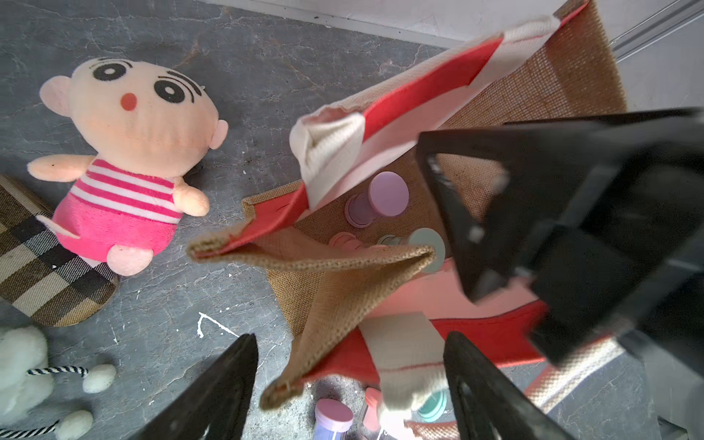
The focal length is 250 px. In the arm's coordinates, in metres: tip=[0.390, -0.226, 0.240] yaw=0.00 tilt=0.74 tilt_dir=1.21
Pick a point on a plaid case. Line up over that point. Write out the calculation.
Plaid case: at (62, 288)
Spot straight below the gripper: (296, 293)
Error right in the image ≈ -0.207 m
Error up in the image ≈ 0.015 m
Image right, in the arm's axes = (cos(yaw), sin(yaw)) = (cos(0.00), sin(0.00)) = (1.000, 0.000)
Image up, in the arm's axes = (-sin(yaw), cos(yaw)) = (0.000, 1.000)
Move = error right * image right + error up * image up = -0.207 * (1.000, 0.000) + 0.015 * (0.000, 1.000) = (-0.207, 0.015) m
New position = tip + move = (0.390, -0.226) + (-0.207, 0.015) = (0.183, -0.211) m
Length of the move = sqrt((-0.207)^2 + 0.015^2) = 0.208 m
Already lined up (within 0.02 m)? 0.208 >= 0.02, so no
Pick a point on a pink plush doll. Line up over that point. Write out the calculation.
Pink plush doll: at (143, 113)
Spot straight below the gripper: (296, 293)
Error right in the image ≈ -0.140 m
Error up in the image ≈ 0.148 m
Image right, in the arm's axes = (cos(yaw), sin(yaw)) = (cos(0.00), sin(0.00)) = (1.000, 0.000)
Image up, in the arm's axes = (-sin(yaw), cos(yaw)) = (0.000, 1.000)
Move = error right * image right + error up * image up = -0.140 * (1.000, 0.000) + 0.148 * (0.000, 1.000) = (-0.140, 0.148) m
New position = tip + move = (0.390, -0.226) + (-0.140, 0.148) = (0.250, -0.078) m
Length of the move = sqrt((-0.140)^2 + 0.148^2) = 0.204 m
Already lined up (within 0.02 m)? 0.204 >= 0.02, so no
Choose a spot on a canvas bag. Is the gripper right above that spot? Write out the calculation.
Canvas bag: at (580, 86)
Spot straight below the gripper: (296, 293)
Error right in the image ≈ 0.156 m
Error up in the image ≈ 0.137 m
Image right, in the arm's axes = (cos(yaw), sin(yaw)) = (cos(0.00), sin(0.00)) = (1.000, 0.000)
Image up, in the arm's axes = (-sin(yaw), cos(yaw)) = (0.000, 1.000)
Move = error right * image right + error up * image up = 0.156 * (1.000, 0.000) + 0.137 * (0.000, 1.000) = (0.156, 0.137) m
New position = tip + move = (0.390, -0.226) + (0.156, 0.137) = (0.546, -0.089) m
Length of the move = sqrt(0.156^2 + 0.137^2) = 0.208 m
Lined up (within 0.02 m)? 0.208 >= 0.02, so no
